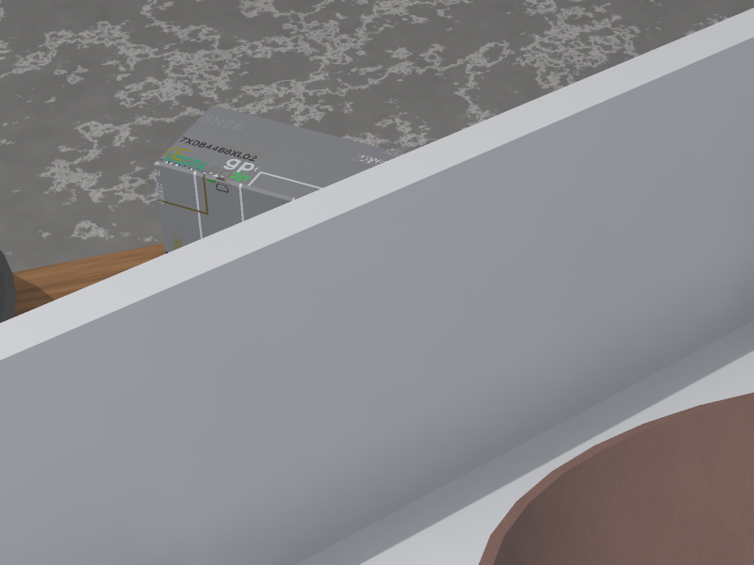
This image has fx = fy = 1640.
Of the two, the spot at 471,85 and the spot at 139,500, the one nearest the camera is the spot at 139,500.
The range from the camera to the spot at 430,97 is 2043 millimetres.
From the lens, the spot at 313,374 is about 432 millimetres away.
